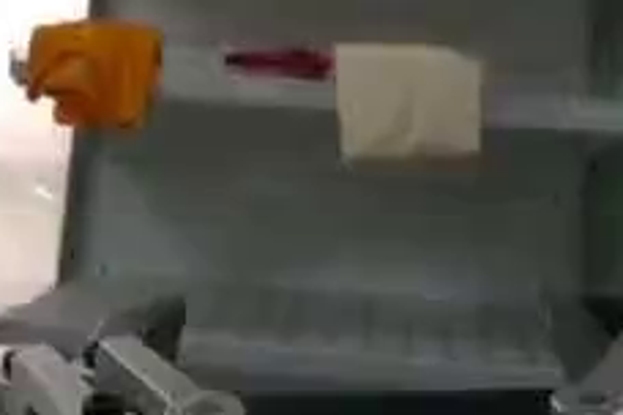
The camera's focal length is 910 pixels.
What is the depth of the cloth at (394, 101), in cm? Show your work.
Real size ~ 19.2 cm
Endpoints: (337, 101), (479, 101)
Apparent size = 479 - 337 = 142 px
Distance from the camera = focal length * real size / apparent size = 910 * 19.2 / 142 = 123.0 cm
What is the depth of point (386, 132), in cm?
122.7
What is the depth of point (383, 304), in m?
1.509
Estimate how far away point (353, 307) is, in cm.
147.5
